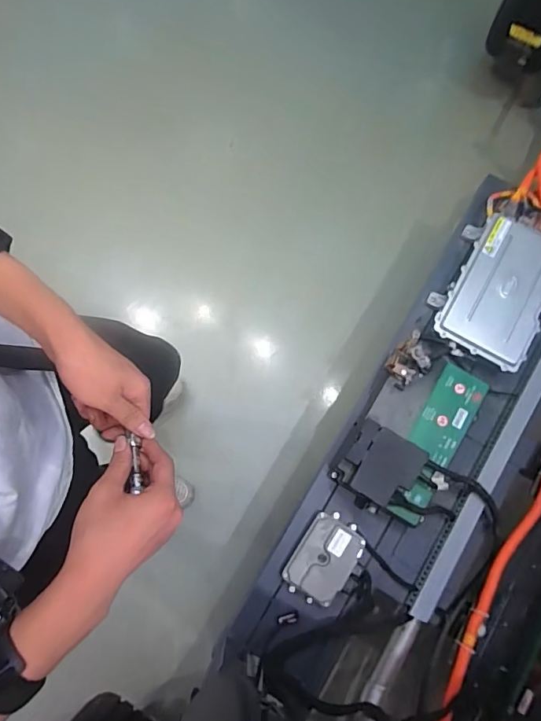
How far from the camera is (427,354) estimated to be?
3.386ft

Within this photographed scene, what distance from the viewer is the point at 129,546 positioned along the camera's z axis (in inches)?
14.42

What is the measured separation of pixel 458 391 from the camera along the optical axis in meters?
1.028

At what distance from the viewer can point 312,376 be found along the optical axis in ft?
4.997

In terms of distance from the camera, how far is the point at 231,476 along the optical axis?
1.336 meters

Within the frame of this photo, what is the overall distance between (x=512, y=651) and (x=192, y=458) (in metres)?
0.873

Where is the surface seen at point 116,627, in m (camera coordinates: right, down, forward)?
(-0.447, 0.776, 1.316)

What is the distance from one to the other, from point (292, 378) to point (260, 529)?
18.70 inches

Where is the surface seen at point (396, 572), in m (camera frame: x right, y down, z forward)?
(0.266, 0.452, 0.993)

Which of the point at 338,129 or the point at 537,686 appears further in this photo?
the point at 338,129

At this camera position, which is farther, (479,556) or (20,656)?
(479,556)

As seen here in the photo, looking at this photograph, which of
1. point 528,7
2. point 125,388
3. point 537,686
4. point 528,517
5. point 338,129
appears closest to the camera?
point 125,388

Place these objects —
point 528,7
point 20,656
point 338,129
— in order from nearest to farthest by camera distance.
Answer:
point 20,656
point 528,7
point 338,129

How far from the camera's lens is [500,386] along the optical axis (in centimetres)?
108.3

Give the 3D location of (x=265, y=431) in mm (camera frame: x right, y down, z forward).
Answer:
(-17, 216, 1413)

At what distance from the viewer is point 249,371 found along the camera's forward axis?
1.538 metres

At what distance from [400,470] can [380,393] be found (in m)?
0.167

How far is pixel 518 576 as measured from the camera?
0.971 meters

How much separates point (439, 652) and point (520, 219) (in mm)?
956

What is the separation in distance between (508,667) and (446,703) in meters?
0.136

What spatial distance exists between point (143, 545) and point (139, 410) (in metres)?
0.120

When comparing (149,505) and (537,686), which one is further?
(537,686)

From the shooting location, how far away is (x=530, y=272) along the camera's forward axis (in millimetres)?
1081
